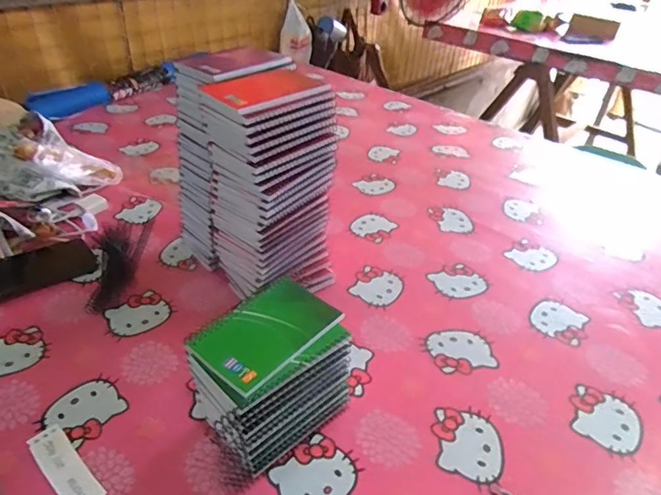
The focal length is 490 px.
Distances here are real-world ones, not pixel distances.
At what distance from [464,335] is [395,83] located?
198.3cm

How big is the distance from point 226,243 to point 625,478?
0.52m

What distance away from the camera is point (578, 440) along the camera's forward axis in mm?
539

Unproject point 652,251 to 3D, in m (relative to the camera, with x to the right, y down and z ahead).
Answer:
(0.534, 0.007, 0.839)

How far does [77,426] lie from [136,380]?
76 mm

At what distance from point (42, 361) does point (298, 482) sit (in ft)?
1.13

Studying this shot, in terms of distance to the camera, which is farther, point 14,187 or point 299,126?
point 14,187

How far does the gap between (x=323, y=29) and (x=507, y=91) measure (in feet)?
3.10

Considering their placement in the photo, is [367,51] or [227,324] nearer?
[227,324]

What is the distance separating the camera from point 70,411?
52.6 cm

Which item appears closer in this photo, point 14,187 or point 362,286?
point 362,286

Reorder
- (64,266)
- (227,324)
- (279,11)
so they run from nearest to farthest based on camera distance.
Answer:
1. (227,324)
2. (64,266)
3. (279,11)

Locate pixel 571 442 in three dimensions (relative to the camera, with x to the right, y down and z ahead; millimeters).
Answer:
(257, 209, 537)

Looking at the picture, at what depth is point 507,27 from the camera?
2.19 meters

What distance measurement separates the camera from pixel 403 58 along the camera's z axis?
2304 millimetres

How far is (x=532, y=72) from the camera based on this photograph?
2139 mm

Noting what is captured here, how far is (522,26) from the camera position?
2232mm

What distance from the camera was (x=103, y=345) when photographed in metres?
0.60

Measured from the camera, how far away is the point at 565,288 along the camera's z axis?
74.8 centimetres

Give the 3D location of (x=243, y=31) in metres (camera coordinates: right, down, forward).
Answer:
(-0.291, -0.721, 1.643)

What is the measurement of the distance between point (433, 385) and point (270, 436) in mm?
217

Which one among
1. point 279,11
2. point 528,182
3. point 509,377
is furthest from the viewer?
point 279,11

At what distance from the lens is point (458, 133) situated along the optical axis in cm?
121.8
